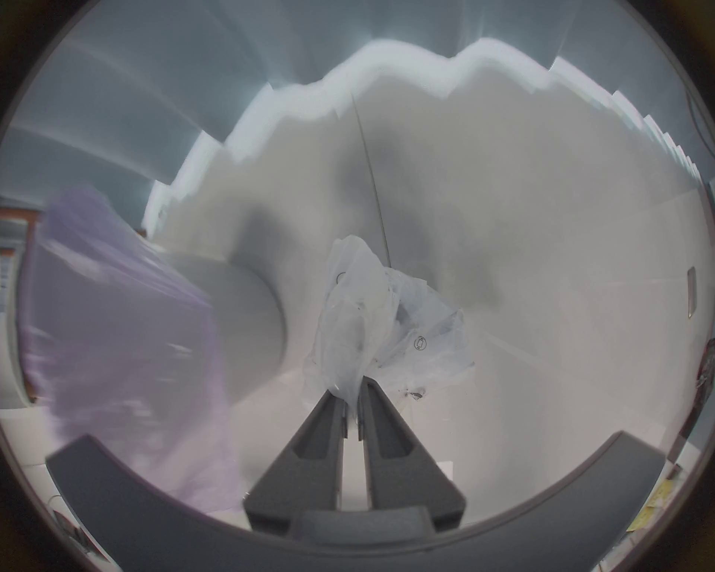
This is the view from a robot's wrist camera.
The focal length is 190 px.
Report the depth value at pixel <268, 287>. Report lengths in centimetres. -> 24.1 cm.
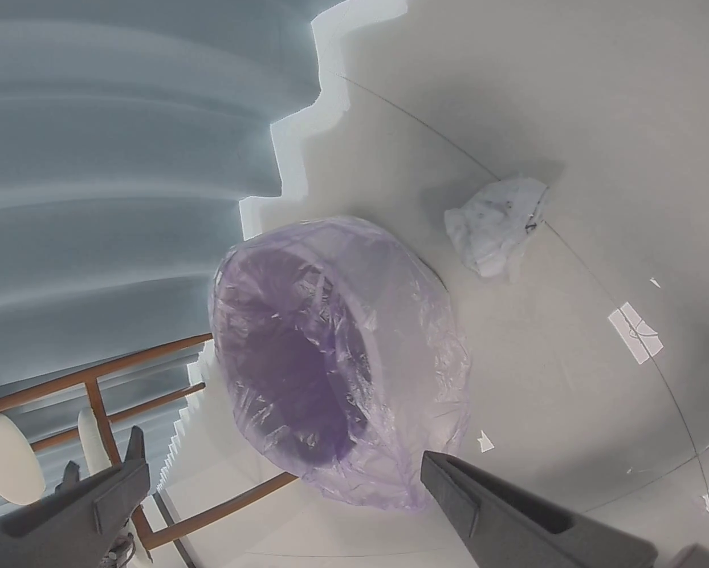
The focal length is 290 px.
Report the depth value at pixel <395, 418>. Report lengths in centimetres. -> 19.3 cm.
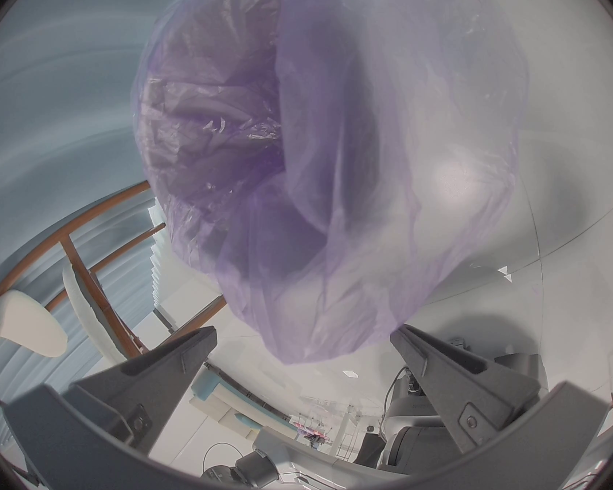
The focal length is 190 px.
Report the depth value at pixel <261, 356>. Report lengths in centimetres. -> 108.2 cm.
